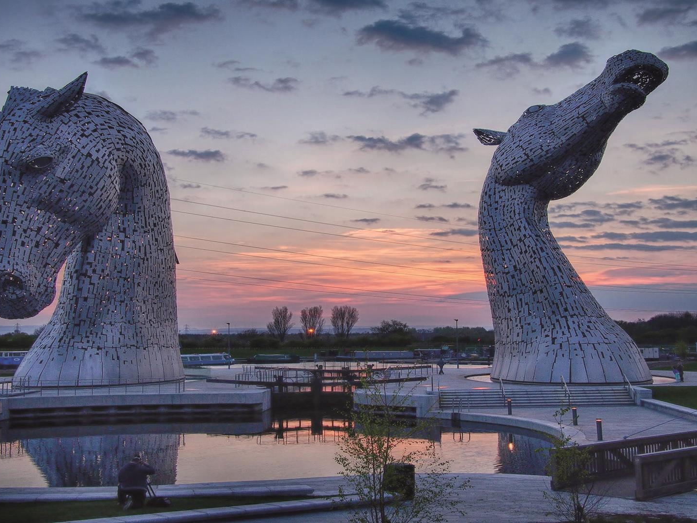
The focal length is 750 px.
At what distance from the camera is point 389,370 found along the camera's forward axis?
95.2 feet

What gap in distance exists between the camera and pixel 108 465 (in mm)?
15760

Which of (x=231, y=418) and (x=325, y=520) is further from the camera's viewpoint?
(x=231, y=418)

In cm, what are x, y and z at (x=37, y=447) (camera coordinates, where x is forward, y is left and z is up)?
(1805, 751, -449)

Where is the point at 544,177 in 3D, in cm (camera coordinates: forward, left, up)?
(2714, -715, 304)

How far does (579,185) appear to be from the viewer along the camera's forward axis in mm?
27748

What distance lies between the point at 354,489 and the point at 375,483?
8.33 feet

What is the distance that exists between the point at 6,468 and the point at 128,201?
13956mm

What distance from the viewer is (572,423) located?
62.9 feet

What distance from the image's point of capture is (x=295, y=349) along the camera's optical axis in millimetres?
72635

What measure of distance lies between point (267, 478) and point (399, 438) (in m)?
4.51

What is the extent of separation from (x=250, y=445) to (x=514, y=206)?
14.3m

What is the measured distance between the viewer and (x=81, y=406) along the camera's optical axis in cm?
2300

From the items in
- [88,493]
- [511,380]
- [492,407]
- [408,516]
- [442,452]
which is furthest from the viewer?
[511,380]

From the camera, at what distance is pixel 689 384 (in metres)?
27.2

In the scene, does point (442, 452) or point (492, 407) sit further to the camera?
point (492, 407)

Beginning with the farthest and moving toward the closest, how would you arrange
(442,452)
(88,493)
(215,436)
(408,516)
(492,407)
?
(492,407) > (215,436) > (442,452) > (88,493) > (408,516)

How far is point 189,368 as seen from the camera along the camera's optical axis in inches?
1754

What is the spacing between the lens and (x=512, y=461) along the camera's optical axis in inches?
617

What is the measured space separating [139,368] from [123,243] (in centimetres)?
458

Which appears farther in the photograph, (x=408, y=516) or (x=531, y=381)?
(x=531, y=381)

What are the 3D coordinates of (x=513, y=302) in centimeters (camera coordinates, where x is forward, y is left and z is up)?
(2778, -616, -153)

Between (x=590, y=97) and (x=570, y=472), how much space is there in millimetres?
18258
